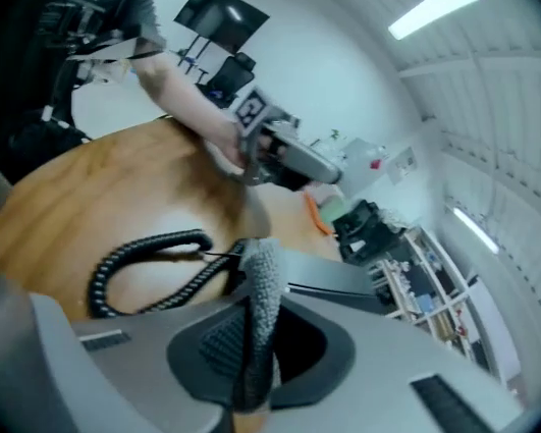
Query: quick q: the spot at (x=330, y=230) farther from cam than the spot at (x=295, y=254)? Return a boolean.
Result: True
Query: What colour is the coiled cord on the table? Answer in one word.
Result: Black
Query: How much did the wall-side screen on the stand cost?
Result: The photo doesn't show what the screen cost, so I can't tell.
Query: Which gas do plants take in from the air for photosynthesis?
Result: Plants take in carbon dioxide for photosynthesis.
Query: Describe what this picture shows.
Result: A wide-angle view over a wooden table shows a coiled cord and a person's arm reaching towards a handheld device, with a screen, chairs and shelves in the room behind.
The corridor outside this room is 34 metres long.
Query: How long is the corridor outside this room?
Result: The corridor is 34 metres long.
